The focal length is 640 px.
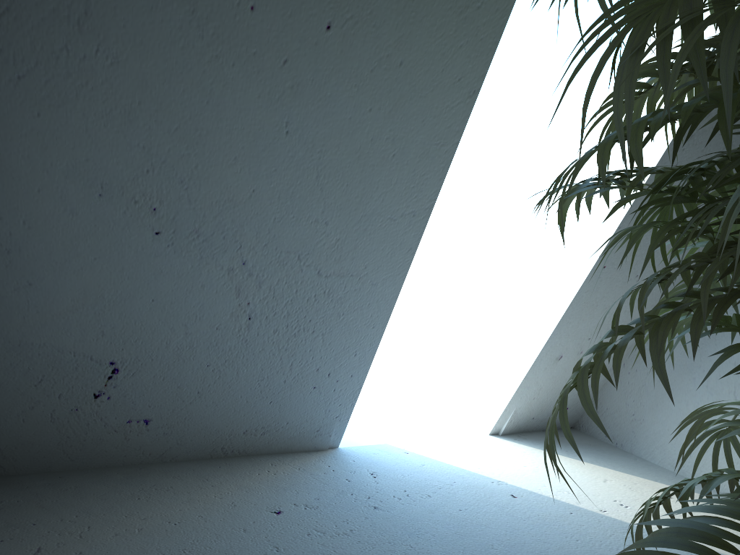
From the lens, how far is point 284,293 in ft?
5.95

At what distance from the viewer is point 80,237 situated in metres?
1.51

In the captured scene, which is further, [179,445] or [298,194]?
[179,445]

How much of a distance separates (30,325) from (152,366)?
1.15 ft

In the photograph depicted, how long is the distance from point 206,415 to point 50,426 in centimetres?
45

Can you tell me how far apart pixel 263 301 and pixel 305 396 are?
0.48m

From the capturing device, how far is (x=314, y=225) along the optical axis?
1.68 m

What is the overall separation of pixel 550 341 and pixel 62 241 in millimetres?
1644

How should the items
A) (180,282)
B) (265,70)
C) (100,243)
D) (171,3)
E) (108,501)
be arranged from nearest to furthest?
(171,3), (265,70), (100,243), (180,282), (108,501)

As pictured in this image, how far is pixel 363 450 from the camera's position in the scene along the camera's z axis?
2400mm

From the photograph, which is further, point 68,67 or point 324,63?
point 324,63

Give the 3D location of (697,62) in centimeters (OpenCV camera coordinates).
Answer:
(23, -15, 44)

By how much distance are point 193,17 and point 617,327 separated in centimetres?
101

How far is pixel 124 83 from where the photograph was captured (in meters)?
1.30

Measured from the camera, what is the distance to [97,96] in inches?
51.3

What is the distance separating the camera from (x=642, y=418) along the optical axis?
8.13ft

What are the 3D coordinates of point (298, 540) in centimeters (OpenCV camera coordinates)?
(-19, 69, 167)

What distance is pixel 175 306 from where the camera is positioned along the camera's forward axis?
173cm

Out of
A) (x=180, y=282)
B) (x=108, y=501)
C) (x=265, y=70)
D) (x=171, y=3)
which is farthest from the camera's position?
(x=108, y=501)

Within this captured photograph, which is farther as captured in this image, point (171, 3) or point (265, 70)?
point (265, 70)

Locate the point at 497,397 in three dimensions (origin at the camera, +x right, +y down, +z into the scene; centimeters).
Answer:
(52, 49, 261)

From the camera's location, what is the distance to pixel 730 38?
385 mm

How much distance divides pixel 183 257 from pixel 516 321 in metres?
1.38
